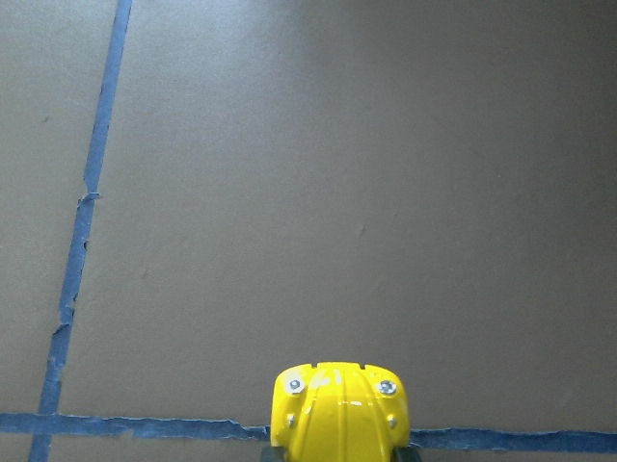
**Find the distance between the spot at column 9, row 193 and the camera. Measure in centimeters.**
~27.4 centimeters

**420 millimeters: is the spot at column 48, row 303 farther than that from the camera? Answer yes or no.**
no

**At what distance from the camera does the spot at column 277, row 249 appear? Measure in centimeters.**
~25.4 centimeters

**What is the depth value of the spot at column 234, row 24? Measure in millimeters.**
~308 millimeters

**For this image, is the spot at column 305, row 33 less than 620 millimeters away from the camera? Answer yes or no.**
yes

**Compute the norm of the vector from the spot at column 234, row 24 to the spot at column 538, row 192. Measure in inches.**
~8.8 inches

